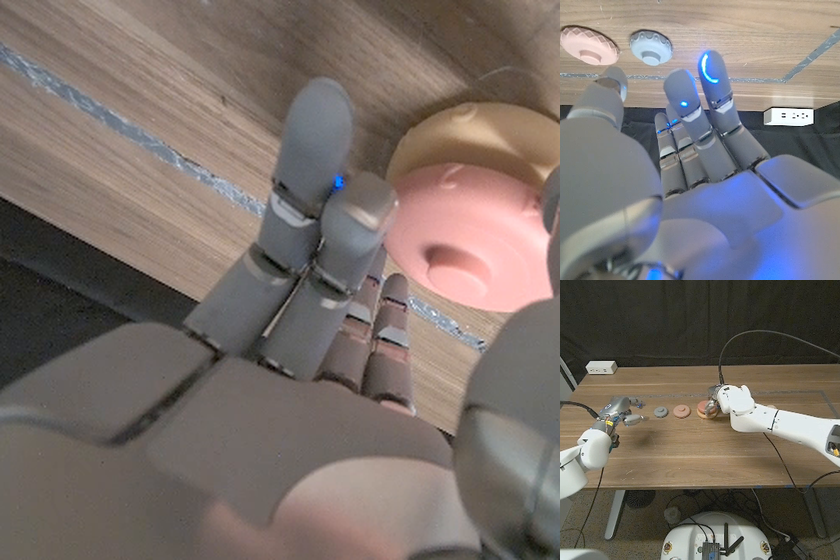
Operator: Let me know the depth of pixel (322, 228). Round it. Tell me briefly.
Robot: Roughly 10 centimeters from the viewpoint.
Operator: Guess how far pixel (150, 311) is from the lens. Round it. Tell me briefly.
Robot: 47 centimeters from the camera.
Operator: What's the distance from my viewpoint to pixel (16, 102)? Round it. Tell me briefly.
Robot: It's roughly 30 centimeters from the lens.
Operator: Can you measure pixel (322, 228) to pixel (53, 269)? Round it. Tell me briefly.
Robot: The distance is about 44 centimeters.
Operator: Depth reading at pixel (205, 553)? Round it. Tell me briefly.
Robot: The camera is 5 centimeters from pixel (205, 553).
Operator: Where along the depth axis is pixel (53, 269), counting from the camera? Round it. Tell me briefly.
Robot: Estimated at 47 centimeters.
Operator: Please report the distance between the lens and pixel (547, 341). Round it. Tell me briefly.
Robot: The camera is 5 centimeters from pixel (547, 341).
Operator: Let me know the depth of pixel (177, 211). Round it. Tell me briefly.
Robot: 32 centimeters.
